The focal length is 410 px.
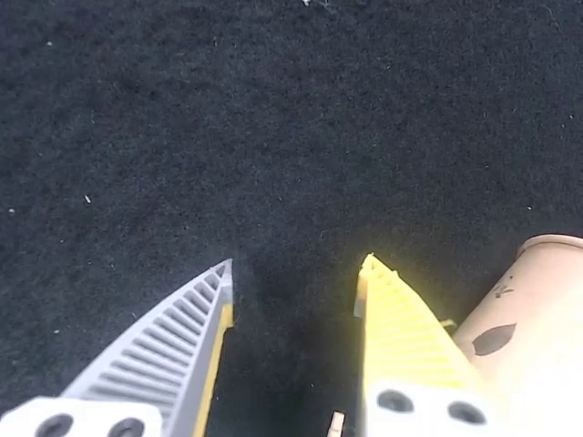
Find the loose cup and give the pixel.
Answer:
(537,301)

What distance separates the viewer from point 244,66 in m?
0.158

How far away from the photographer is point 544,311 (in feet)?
0.420

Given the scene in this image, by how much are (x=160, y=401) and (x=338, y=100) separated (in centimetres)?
12.9

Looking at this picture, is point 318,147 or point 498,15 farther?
point 498,15

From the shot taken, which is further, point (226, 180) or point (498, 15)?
point (498, 15)

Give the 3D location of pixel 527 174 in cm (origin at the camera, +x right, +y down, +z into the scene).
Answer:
(11.3, -1.8, 19.1)

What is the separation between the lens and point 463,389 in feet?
0.271

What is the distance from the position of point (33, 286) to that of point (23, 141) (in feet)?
0.153

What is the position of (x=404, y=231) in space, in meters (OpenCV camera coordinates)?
(0.051, 0.008, 0.169)

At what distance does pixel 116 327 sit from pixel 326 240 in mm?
80

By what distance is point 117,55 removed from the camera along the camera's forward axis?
14.5 cm

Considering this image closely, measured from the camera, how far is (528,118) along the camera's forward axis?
194 mm

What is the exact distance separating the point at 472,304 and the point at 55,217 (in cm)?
16.3

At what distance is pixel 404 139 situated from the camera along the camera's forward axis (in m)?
0.174

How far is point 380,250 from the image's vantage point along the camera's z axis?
6.49 inches

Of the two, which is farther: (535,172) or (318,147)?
(535,172)

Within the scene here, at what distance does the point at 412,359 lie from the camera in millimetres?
92
